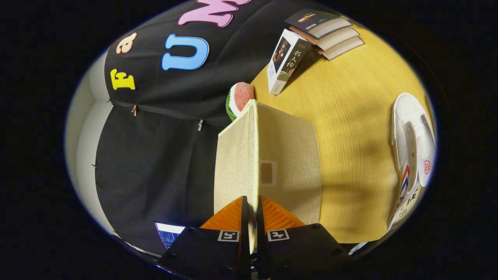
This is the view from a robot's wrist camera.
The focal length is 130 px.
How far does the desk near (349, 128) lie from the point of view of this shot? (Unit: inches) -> Close to 8.1 inches.
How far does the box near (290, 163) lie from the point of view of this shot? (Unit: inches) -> Close to 7.6 inches.
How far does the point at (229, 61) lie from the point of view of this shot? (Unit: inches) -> Close to 23.1 inches.
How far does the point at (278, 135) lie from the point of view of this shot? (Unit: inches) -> Close to 7.6 inches.
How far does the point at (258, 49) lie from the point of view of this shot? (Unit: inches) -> Close to 20.0 inches.
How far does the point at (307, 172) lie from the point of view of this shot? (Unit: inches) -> Close to 8.5 inches.
